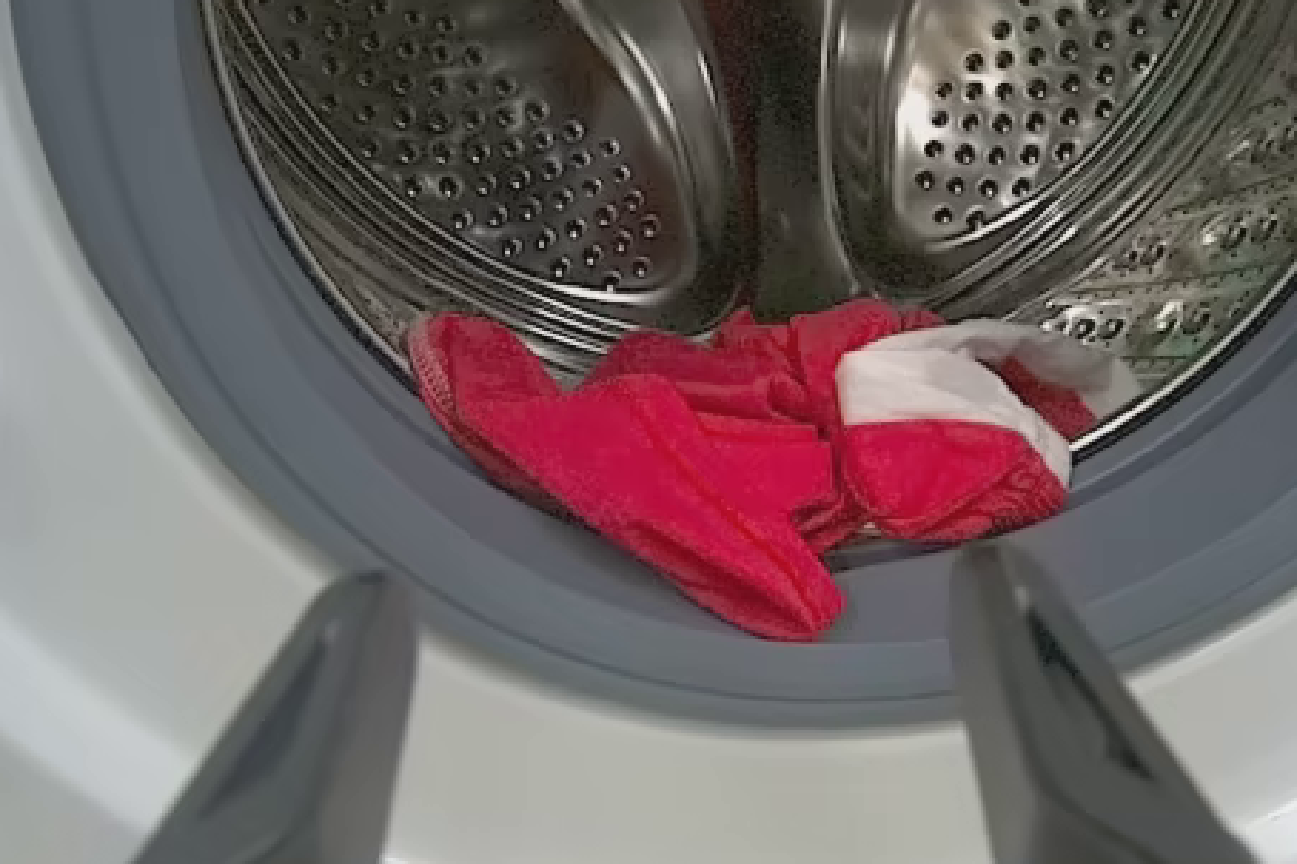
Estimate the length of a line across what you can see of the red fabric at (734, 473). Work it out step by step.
Real span ≈ 14.7 cm
Edges: (499, 481), (1043, 463)
Apparent span = √((1043 - 499)² + (481 - 463)²) = 544 px
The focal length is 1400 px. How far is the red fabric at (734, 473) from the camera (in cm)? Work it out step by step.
Depth = focal length × real span / apparent span = 1400 × 14.7 / 544 = 37.8 cm
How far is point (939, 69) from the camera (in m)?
0.625
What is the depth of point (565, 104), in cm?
61.2
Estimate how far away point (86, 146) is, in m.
0.261
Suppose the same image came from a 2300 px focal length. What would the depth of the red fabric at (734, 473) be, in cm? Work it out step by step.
Depth = focal length × real span / apparent span = 2300 × 14.7 / 544 = 62.2 cm
